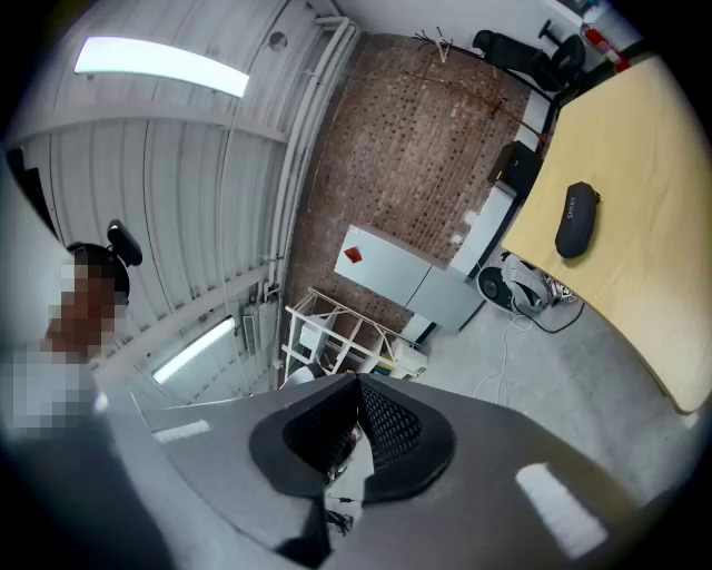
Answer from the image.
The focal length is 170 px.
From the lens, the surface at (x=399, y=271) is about 4.9 feet away.
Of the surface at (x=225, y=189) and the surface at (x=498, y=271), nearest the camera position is the surface at (x=498, y=271).
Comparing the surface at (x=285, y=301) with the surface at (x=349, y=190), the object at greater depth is the surface at (x=285, y=301).
